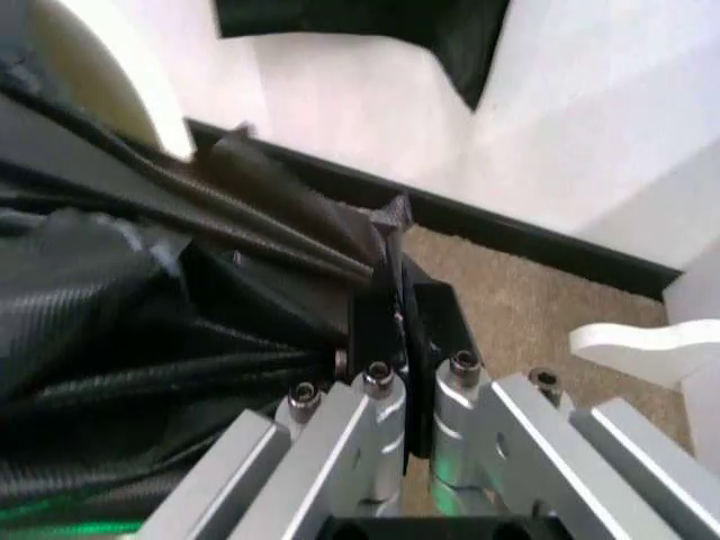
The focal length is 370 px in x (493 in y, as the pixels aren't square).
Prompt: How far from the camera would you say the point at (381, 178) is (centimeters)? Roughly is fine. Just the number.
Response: 54

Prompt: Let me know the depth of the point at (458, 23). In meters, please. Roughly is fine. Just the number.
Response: 0.34

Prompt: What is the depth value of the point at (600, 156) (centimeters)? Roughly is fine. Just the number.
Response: 43

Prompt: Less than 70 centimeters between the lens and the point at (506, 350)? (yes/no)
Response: Yes

